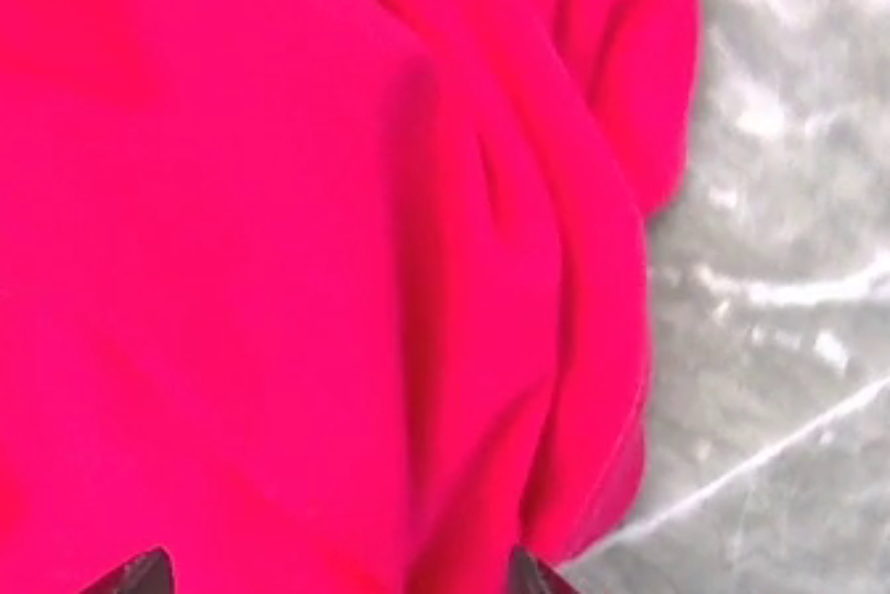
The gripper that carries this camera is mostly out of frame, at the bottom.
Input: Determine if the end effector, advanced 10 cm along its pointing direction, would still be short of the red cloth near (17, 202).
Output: no
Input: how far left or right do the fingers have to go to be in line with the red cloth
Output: left by 5.5 cm
